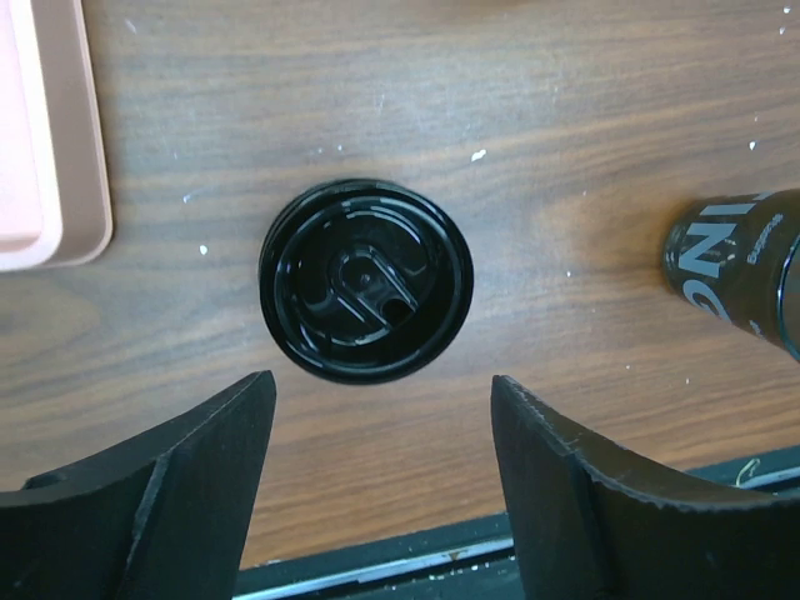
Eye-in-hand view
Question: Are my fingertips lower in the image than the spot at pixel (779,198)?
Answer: yes

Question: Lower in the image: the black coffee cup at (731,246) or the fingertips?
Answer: the fingertips

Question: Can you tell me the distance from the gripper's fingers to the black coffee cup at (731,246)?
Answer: 7.8 inches

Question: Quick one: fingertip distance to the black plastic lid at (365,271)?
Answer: 3.1 inches

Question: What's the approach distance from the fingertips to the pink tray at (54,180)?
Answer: 3.3 inches

